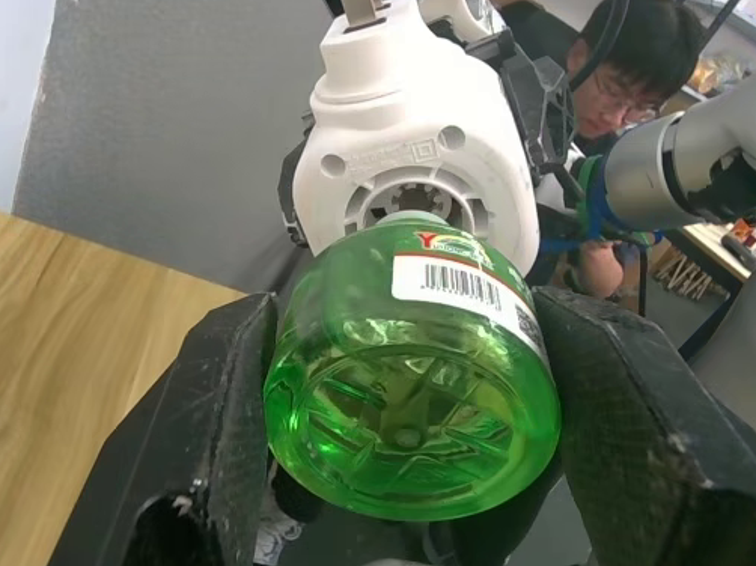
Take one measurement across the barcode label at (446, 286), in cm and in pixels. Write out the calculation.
Actual size ≈ 2.3 cm
Edges: (394, 264), (538, 326)
Apparent size = √((538 - 394)² + (326 - 264)²) = 157 px
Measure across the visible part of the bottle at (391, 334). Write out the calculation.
Actual size ≈ 4.9 cm
Edges: (365, 230), (438, 519)
Apparent size = √((438 - 365)² + (519 - 230)²) = 298 px
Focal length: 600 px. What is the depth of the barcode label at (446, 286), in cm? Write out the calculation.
Depth = focal length × actual size / apparent size = 600 × 2.3 / 157 = 8.8 cm
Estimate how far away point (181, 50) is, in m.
0.716
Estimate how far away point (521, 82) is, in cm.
18.3
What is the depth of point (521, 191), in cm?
12.9
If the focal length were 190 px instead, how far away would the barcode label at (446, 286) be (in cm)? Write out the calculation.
Depth = focal length × actual size / apparent size = 190 × 2.3 / 157 = 2.8 cm
